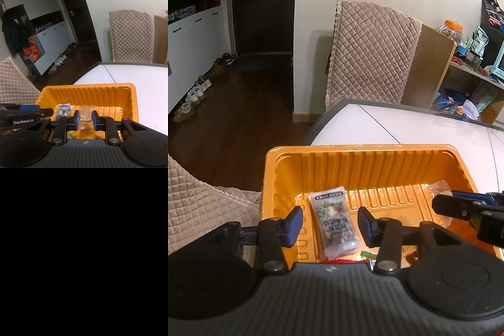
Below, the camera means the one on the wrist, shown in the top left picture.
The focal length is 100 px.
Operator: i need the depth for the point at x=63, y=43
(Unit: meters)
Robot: 2.47 m
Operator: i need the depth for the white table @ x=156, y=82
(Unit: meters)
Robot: 0.27 m
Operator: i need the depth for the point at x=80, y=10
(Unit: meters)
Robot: 2.15 m
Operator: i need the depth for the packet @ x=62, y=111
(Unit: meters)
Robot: 0.27 m
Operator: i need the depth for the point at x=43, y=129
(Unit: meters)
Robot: 0.07 m
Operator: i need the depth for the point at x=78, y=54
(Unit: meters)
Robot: 2.36 m
